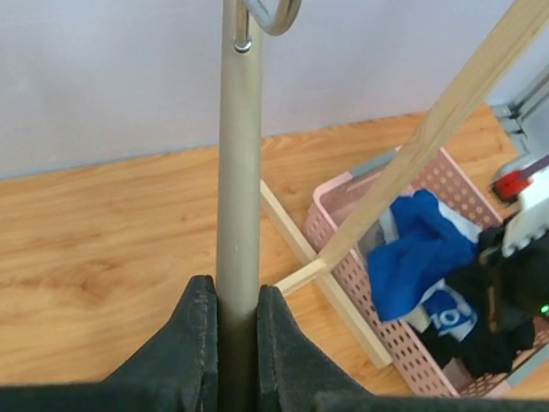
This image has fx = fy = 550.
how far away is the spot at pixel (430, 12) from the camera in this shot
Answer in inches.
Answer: About 25.6 in
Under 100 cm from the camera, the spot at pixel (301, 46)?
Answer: Yes
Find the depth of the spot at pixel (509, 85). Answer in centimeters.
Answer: About 90.3 cm
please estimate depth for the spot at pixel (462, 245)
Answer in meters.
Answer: About 0.610 m
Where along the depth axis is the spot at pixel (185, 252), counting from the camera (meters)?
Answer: About 0.648 m
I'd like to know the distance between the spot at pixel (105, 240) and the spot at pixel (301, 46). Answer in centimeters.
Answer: About 31.4 cm
